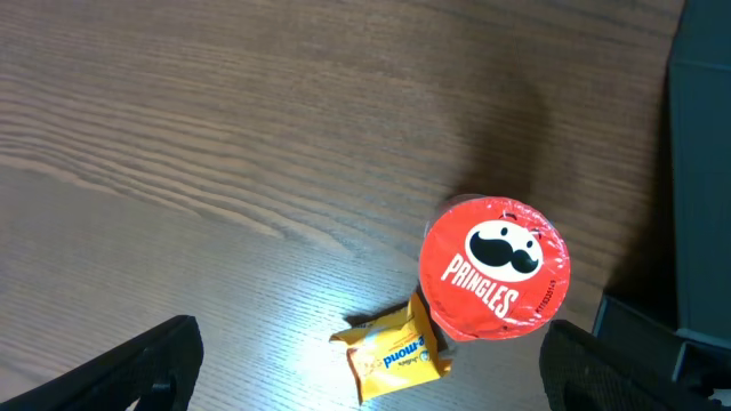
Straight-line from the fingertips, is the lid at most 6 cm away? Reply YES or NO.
NO.
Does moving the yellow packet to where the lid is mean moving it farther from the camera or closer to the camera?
Closer.
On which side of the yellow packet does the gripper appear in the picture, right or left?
Left.
